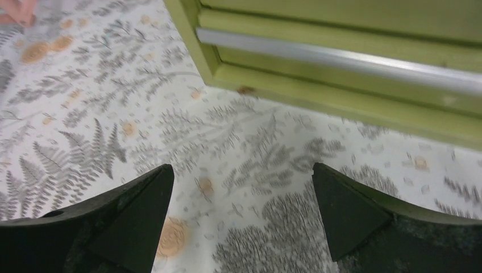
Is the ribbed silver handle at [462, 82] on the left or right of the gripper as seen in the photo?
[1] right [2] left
[1] right
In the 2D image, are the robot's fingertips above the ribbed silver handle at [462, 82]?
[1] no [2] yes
[1] no
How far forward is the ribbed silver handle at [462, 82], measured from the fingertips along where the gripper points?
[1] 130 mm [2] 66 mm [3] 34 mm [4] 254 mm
[3] 34 mm
